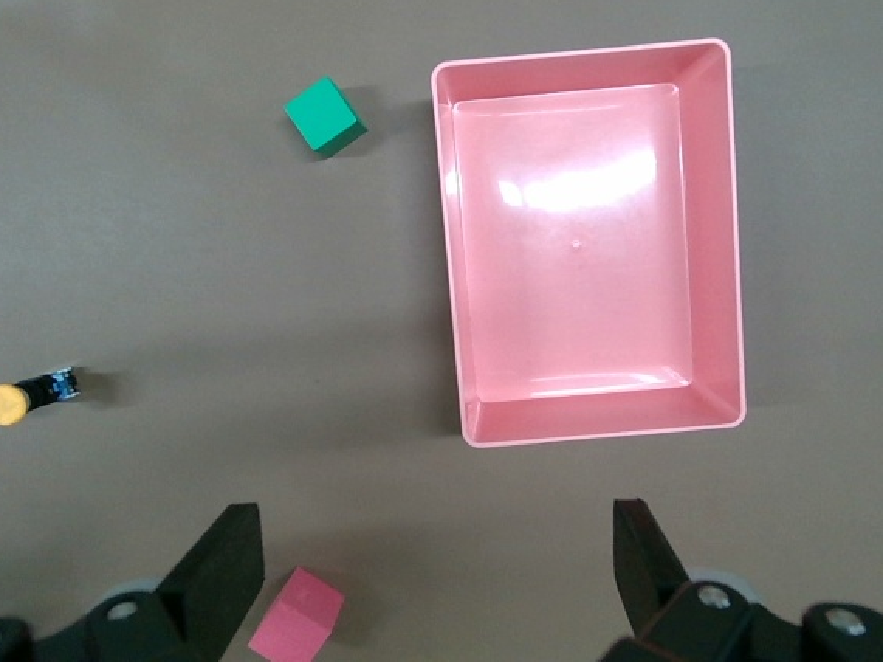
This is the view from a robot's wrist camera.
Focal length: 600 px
Wider than 7.6 cm? I mean the green cube near (321, 110). Return JSON. -> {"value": false}
